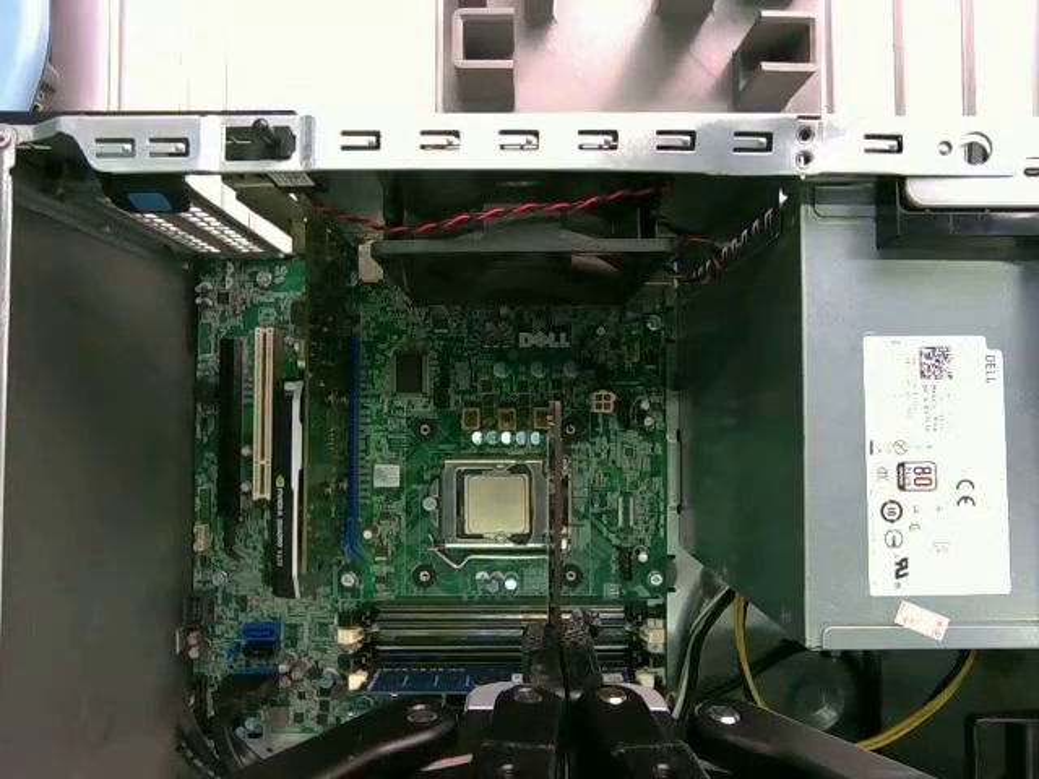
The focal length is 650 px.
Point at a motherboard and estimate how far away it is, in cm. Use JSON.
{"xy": [374, 528], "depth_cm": 33.0}
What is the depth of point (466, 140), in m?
0.18
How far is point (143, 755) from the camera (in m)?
0.29
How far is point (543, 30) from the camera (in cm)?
34.9
